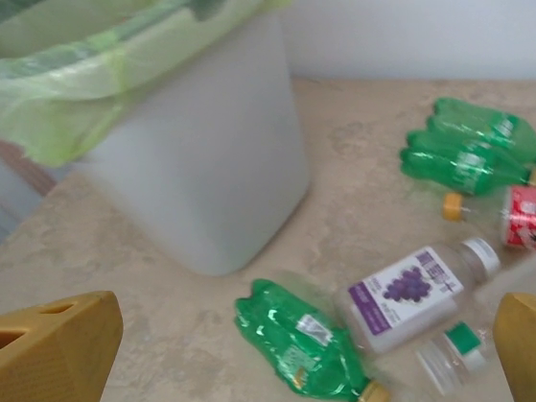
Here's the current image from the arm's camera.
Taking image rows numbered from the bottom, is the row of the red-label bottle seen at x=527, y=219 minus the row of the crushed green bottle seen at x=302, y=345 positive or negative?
positive
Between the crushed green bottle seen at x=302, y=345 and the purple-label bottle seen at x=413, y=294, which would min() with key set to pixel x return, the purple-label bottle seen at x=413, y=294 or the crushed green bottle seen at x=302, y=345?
the crushed green bottle
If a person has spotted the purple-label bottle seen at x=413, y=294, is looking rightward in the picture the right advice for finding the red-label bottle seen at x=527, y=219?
yes
